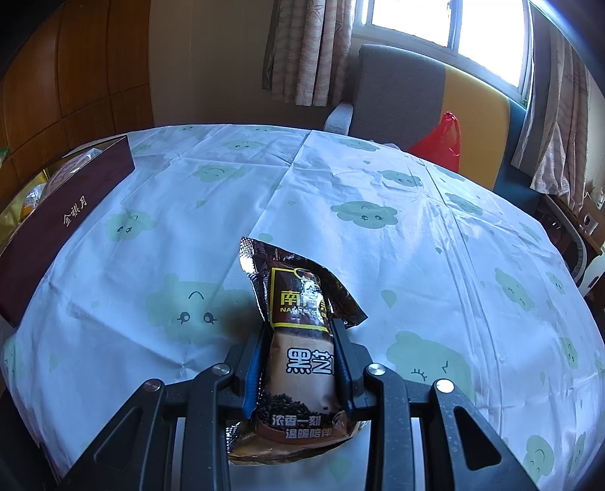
Do you think point x=352, y=448 or point x=477, y=295 is closer to the camera?
point x=352, y=448
the camera and point x=252, y=207 less than 100 mm apart? (Y/N)
N
From the camera's point of view, is point x=167, y=152 or point x=421, y=151 farther away?
point x=421, y=151
How far back from the lens is point x=100, y=235 (millimeters)?
161
Less than 50 mm between the lens and point x=133, y=316? (Y/N)
N
